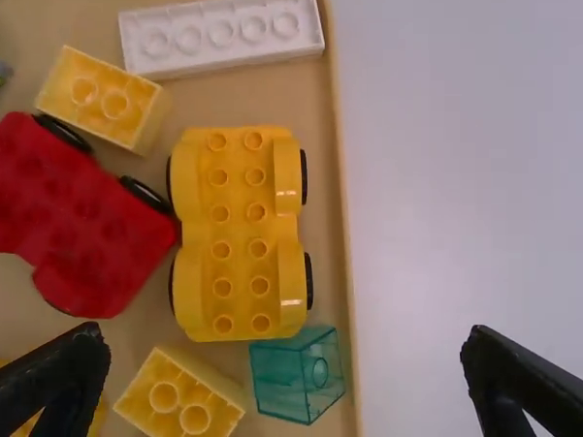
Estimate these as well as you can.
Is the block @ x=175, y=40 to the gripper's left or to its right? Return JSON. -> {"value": "left"}
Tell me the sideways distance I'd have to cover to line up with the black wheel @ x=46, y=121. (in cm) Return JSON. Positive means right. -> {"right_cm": -10.5}
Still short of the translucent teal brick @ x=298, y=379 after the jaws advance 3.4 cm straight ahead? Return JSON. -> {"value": true}
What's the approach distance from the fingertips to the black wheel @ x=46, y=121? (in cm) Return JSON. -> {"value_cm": 9.7}
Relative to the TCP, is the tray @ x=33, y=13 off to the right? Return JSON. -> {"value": false}
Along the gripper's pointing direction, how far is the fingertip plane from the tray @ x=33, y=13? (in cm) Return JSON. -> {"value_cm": 14.7}
